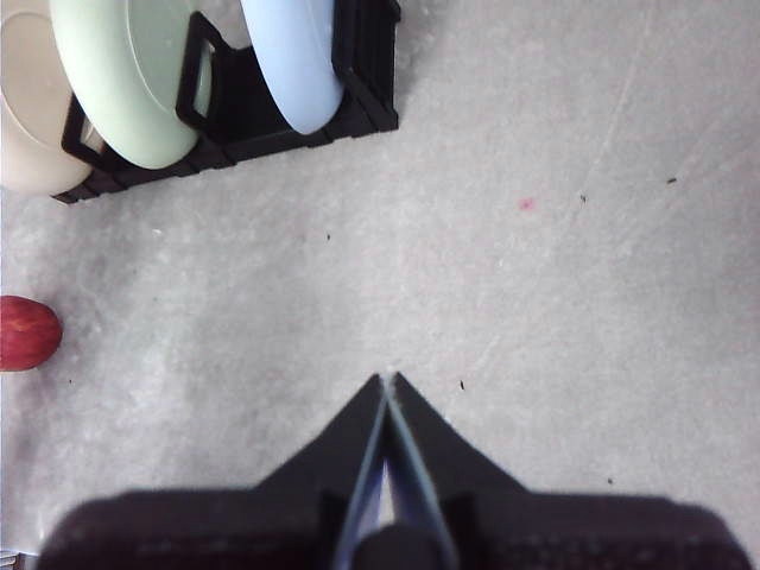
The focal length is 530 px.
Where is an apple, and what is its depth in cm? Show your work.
Position in the image: (26, 333)
Edges: (31, 299), (31, 368)
Apparent span = 368 - 299 = 69 px
Actual span ≈ 6.5 cm
Depth = focal length * actual span / apparent span = 530 * 6.5 / 69 = 49.9 cm
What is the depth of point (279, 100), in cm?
34.7
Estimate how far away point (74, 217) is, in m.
0.580
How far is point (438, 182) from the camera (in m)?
0.404
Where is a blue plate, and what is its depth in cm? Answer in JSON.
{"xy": [291, 59], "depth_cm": 32.8}
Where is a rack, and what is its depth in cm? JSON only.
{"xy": [356, 107], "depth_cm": 41.2}
